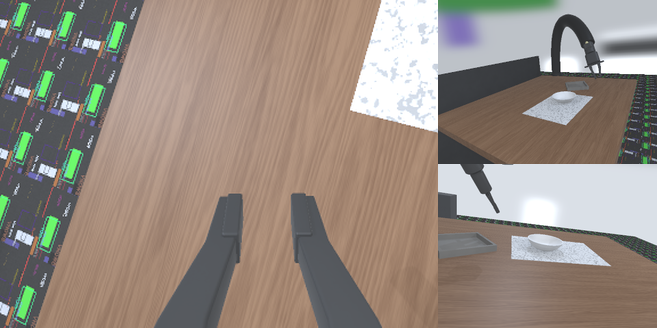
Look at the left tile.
(1) what is distance of the spot at pixel [201, 155] to the camera
(in m) Tell me briefly.
Solution: Estimated at 0.260 metres.
(2) From where this photo was taken, how far away is the spot at pixel [209, 208], in m? Answer in a sentence.
Solution: Its depth is about 0.255 metres.
(3) Range to the spot at pixel [430, 311], in m? Answer in a sentence.
Solution: It's roughly 0.203 metres from the lens.
(4) Tell me the distance from the viewpoint to the spot at pixel [215, 188]. (in m) Answer in a sentence.
Solution: I'd estimate 0.254 metres.
(5) Can you tell if the spot at pixel [75, 181] is more than 0.8 metres away from the camera? Reply YES or NO.
Solution: YES
(6) How much is the distance from the spot at pixel [75, 181] to the spot at pixel [206, 30], in m? Tell me briefly.
Solution: About 1.208 metres.
(7) At what distance from the camera does the spot at pixel [279, 275] appear, in m? Answer in a sentence.
Solution: It's roughly 0.235 metres from the lens.
